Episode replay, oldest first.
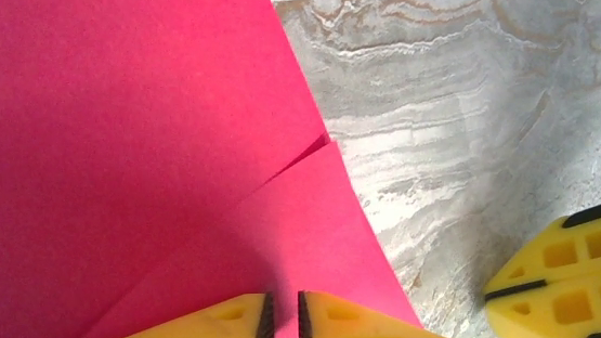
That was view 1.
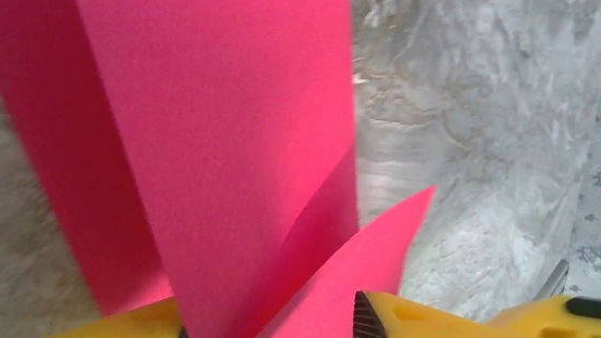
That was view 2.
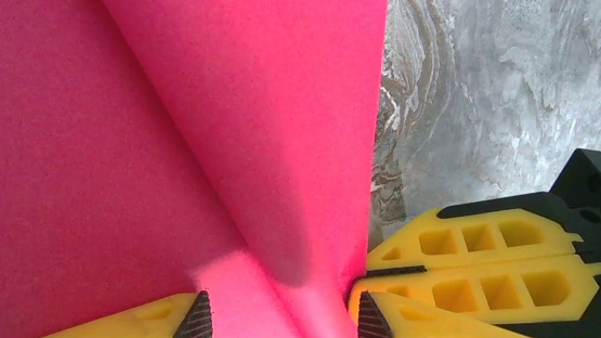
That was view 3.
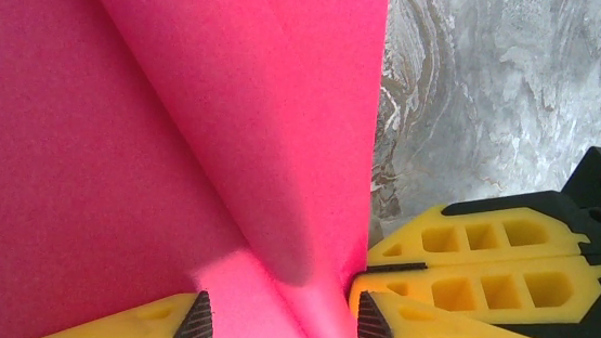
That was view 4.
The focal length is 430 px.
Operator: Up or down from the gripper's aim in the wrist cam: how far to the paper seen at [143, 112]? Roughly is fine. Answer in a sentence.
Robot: The up/down offset of the paper seen at [143, 112] from the tool axis, in the gripper's own frame, is 5cm up.
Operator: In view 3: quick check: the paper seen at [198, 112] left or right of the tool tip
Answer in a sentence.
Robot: With the gripper as reference, the paper seen at [198, 112] sits to the left.
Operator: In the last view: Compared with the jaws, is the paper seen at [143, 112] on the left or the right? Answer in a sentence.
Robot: The side of the gripper that the paper seen at [143, 112] is on is the left.
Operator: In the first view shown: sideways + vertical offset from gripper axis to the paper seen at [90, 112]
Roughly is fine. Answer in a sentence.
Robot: Along its own axes, the gripper should go toward the paper seen at [90, 112] by 3cm left and 5cm up.
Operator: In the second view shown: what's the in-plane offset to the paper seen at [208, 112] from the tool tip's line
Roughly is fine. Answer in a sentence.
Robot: Aiming the tool tip at the paper seen at [208, 112] without moving forward requires 2cm left and 4cm up.
